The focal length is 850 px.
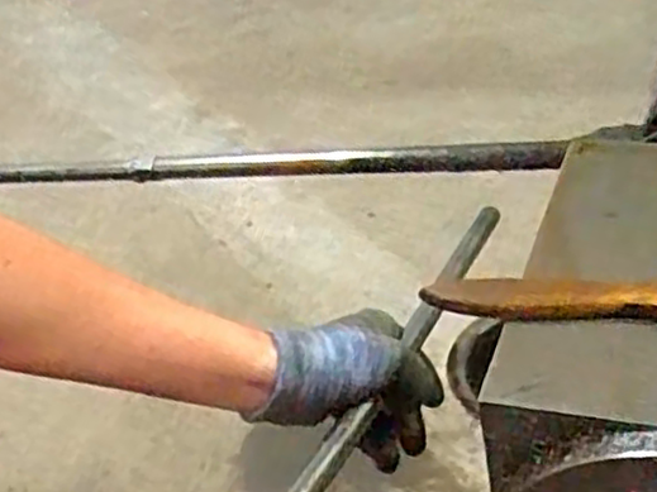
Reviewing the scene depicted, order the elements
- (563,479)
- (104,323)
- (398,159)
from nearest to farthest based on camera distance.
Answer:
(563,479) → (104,323) → (398,159)

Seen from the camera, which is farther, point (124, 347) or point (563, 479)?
point (124, 347)

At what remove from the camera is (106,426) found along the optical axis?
179.3cm

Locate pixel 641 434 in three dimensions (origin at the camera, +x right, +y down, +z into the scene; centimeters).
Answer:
(9.7, 5.9, 25.1)

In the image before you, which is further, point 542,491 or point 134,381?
point 134,381

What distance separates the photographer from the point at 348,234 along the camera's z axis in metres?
2.229

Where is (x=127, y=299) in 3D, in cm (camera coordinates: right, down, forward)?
(-10.0, 2.8, 45.9)

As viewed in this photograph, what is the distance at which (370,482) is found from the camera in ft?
4.986

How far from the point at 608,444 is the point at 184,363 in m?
0.264

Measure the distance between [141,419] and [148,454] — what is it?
9.4 centimetres

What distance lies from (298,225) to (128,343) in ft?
6.011

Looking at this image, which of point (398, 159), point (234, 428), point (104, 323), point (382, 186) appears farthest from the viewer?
point (382, 186)

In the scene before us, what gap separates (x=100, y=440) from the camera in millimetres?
1764

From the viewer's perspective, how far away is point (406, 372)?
0.501 meters

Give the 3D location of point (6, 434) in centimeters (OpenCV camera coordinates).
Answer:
(-63.9, 38.7, 184.8)

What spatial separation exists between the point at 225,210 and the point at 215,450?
0.870 metres

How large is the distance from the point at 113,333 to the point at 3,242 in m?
0.067

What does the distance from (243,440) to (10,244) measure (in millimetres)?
1277

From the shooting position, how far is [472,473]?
1.509 meters

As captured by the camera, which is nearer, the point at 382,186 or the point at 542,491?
the point at 542,491

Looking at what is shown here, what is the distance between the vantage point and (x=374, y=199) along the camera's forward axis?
220.6cm

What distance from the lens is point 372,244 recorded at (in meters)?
2.215

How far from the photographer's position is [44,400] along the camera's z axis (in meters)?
1.903
